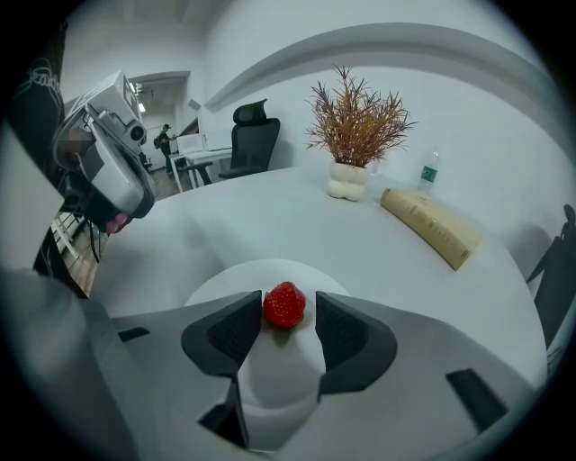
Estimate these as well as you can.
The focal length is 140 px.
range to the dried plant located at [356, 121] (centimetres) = 19.3
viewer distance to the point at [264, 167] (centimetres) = 91.6
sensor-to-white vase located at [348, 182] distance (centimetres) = 28.1
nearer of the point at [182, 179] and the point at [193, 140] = point at [193, 140]
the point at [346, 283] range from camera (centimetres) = 12.8
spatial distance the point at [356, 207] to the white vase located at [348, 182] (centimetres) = 6.0
